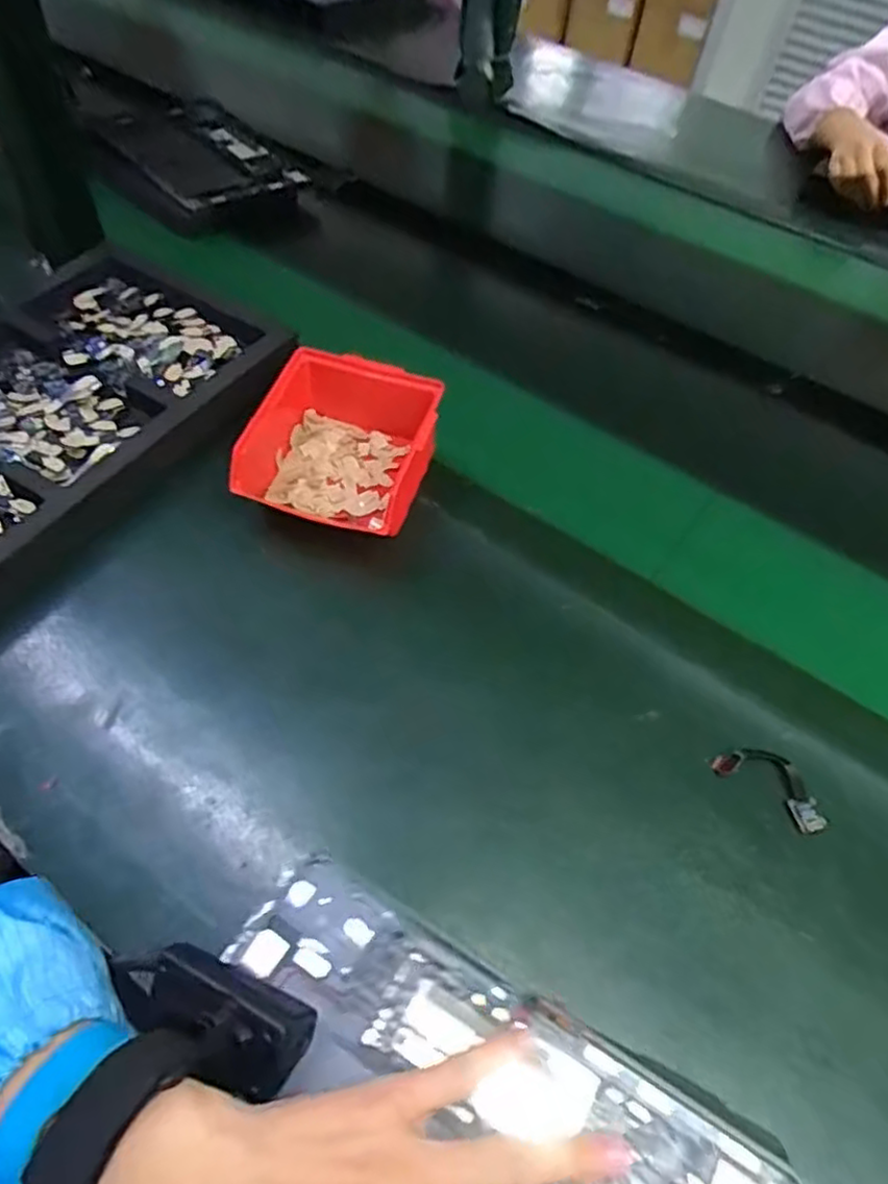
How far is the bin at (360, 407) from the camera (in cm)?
53.8
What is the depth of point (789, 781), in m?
0.433
